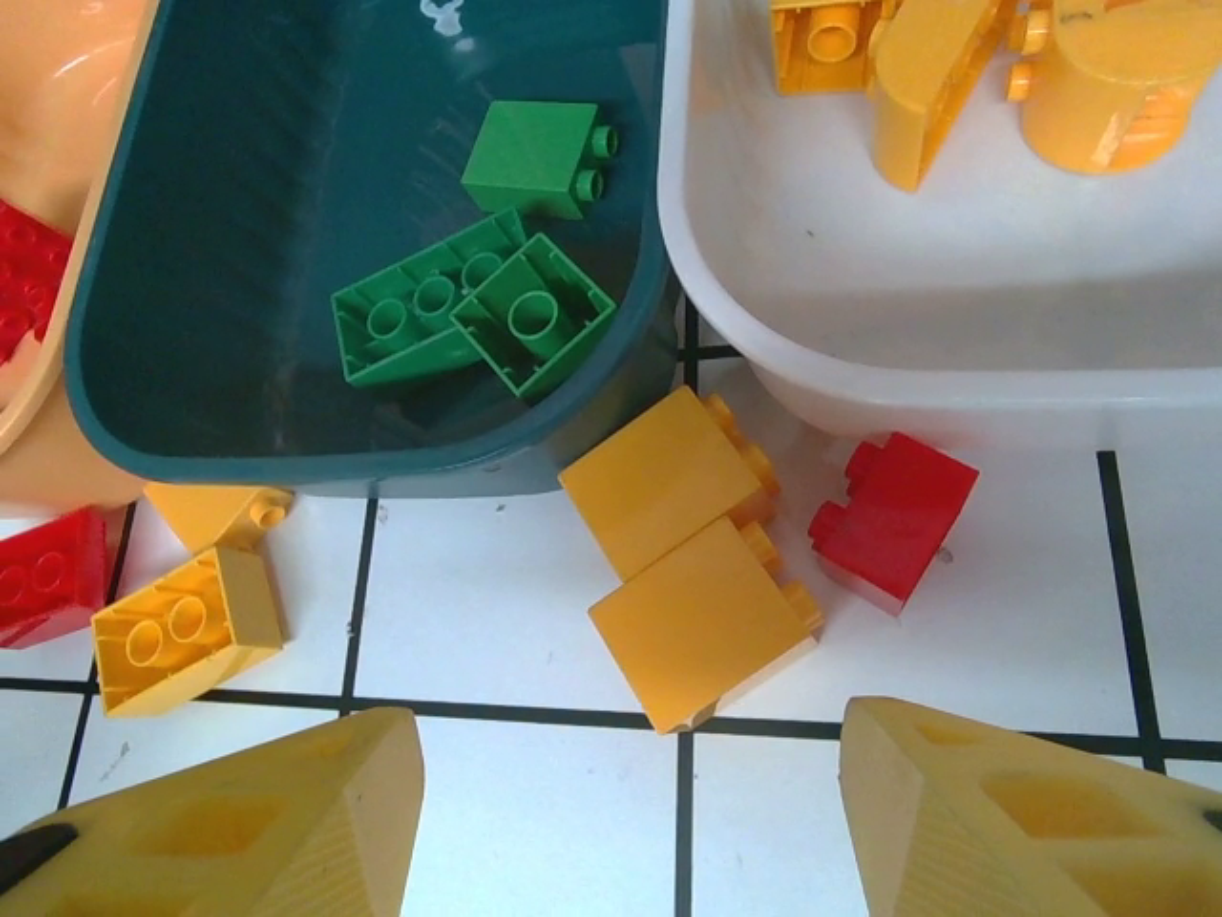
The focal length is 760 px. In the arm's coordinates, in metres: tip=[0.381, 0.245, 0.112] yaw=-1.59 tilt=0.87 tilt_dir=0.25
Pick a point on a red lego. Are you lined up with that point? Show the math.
Red lego: at (875, 543)
Going straight down, the gripper lands at: (750, 749)
Gap right in the picture ≈ 0.034 m
Gap up in the picture ≈ 0.040 m
Picture right, in the arm's axes = (cos(yaw), sin(yaw)) = (cos(-1.59), sin(-1.59)) = (-0.019, -1.000)
Picture up, in the arm's axes = (-sin(yaw), cos(yaw)) = (1.000, -0.019)
Move = gap right * picture right + gap up * picture up = 0.034 * (-0.019, -1.000) + 0.040 * (1.000, -0.019) = (0.039, -0.035) m
New position = tip + move = (0.381, 0.245) + (0.039, -0.035) = (0.420, 0.210) m
Distance to move = sqrt(0.039^2 + (-0.035)^2) = 0.052 m
Lined up (within 0.02 m)? 0.052 >= 0.02, so no
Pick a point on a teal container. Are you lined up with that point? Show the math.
Teal container: at (298, 134)
Going straight down, the gripper lands at: (750, 749)
Gap right in the picture ≈ -0.145 m
Gap up in the picture ≈ 0.213 m
Picture right, in the arm's axes = (cos(yaw), sin(yaw)) = (cos(-1.59), sin(-1.59)) = (-0.019, -1.000)
Picture up, in the arm's axes = (-sin(yaw), cos(yaw)) = (1.000, -0.019)
Move = gap right * picture right + gap up * picture up = -0.145 * (-0.019, -1.000) + 0.213 * (1.000, -0.019) = (0.216, 0.141) m
New position = tip + move = (0.381, 0.245) + (0.216, 0.141) = (0.597, 0.386) m
Distance to move = sqrt(0.216^2 + 0.141^2) = 0.258 m
Lined up (within 0.02 m)? 0.258 >= 0.02, so no
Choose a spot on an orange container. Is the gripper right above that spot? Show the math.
Orange container: at (69, 52)
Going straight down, the gripper lands at: (750, 749)
Gap right in the picture ≈ -0.278 m
Gap up in the picture ≈ 0.297 m
Picture right, in the arm's axes = (cos(yaw), sin(yaw)) = (cos(-1.59), sin(-1.59)) = (-0.019, -1.000)
Picture up, in the arm's axes = (-sin(yaw), cos(yaw)) = (1.000, -0.019)
Move = gap right * picture right + gap up * picture up = -0.278 * (-0.019, -1.000) + 0.297 * (1.000, -0.019) = (0.302, 0.272) m
New position = tip + move = (0.381, 0.245) + (0.302, 0.272) = (0.683, 0.517) m
Distance to move = sqrt(0.302^2 + 0.272^2) = 0.406 m
Lined up (within 0.02 m)? 0.406 >= 0.02, so no
